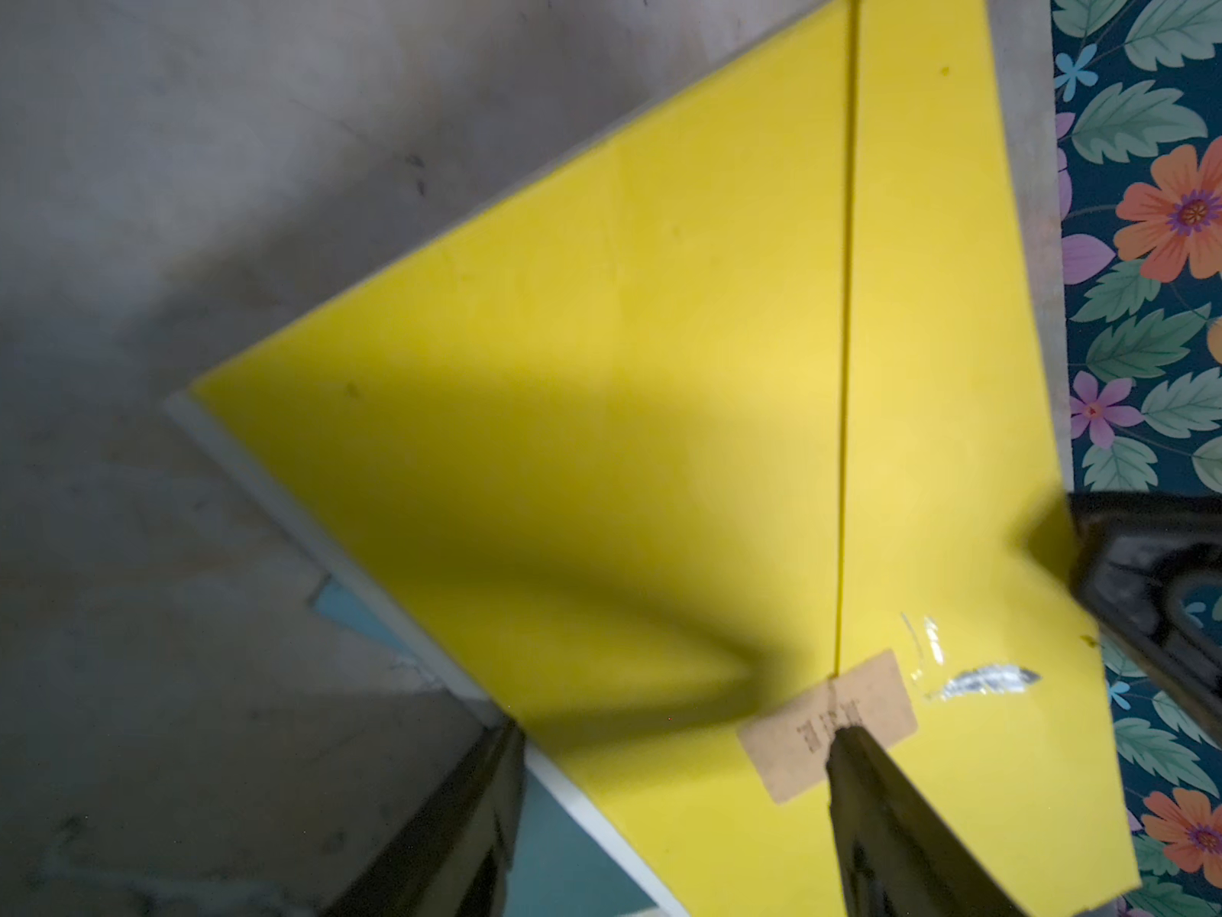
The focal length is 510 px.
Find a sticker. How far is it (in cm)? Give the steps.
Position in the image: (865, 698)
Edges: (755, 767), (906, 689)
Apparent size = sqrt((906 - 755)**2 + (767 - 689)**2) = 170 px
Actual size ~ 3.6 cm
Depth = focal length * actual size / apparent size = 510 * 3.6 / 170 = 10.8 cm
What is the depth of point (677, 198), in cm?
7.1
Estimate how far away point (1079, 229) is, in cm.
41.9
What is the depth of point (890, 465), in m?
0.091
